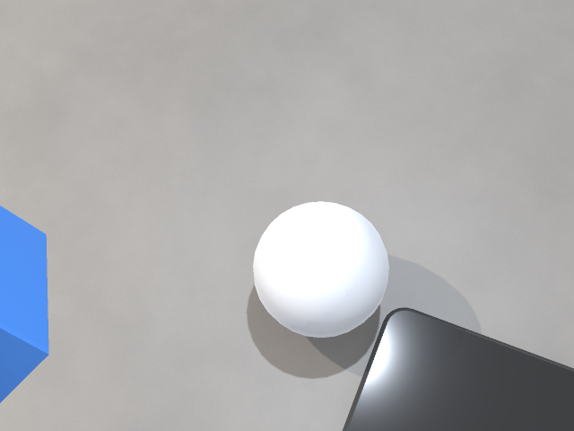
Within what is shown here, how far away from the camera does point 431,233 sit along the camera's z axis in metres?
0.42

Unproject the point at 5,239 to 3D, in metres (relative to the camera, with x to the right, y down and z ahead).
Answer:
(-0.081, 0.007, 0.263)

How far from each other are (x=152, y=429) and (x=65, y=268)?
0.280 feet

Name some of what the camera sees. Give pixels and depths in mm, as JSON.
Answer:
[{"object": "ball", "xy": [320, 269], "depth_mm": 352}]

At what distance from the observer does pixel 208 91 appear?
45.2cm

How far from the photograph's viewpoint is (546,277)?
0.41 m

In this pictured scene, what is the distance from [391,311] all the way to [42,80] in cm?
20.9

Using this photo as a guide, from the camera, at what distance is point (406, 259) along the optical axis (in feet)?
1.35

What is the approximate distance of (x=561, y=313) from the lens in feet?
1.31

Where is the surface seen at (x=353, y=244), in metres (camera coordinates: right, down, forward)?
(0.026, 0.011, 0.357)

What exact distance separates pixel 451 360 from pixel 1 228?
0.662ft

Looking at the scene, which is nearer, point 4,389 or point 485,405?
point 4,389

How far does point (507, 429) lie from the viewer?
37.0 centimetres

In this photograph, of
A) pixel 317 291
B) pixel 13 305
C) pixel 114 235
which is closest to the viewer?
pixel 13 305

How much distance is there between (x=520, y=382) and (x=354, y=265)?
0.09 m

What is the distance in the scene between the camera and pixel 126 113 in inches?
17.60

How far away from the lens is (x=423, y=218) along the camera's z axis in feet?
1.38

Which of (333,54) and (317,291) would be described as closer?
(317,291)
